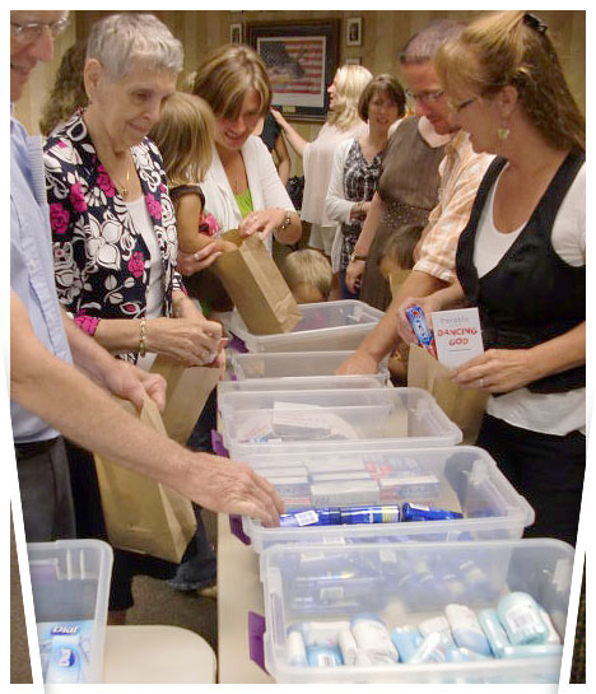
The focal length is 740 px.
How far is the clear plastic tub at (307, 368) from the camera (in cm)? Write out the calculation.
Edge pixels: (226, 366), (387, 366)
Physical span ~ 36.5 cm
Apparent span = 387 - 226 = 161 px
Depth = focal length * physical span / apparent span = 740 * 36.5 / 161 = 167.8 cm
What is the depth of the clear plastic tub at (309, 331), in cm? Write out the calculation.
Edge pixels: (227, 327), (377, 324)
Physical span ~ 35.2 cm
Apparent span = sqrt((377 - 227)**2 + (327 - 324)**2) = 150 px
Depth = focal length * physical span / apparent span = 740 * 35.2 / 150 = 173.7 cm
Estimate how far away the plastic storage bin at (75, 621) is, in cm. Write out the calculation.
Edge pixels: (70, 540), (73, 683)
Physical span ~ 18.1 cm
Apparent span = sqrt((73 - 70)**2 + (683 - 540)**2) = 143 px
Depth = focal length * physical span / apparent span = 740 * 18.1 / 143 = 93.7 cm
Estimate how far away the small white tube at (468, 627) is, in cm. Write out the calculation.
Edge pixels: (455, 603), (477, 655)
Physical span ~ 6.6 cm
Apparent span = sqrt((477 - 455)**2 + (655 - 603)**2) = 56 px
Depth = focal length * physical span / apparent span = 740 * 6.6 / 56 = 87.2 cm
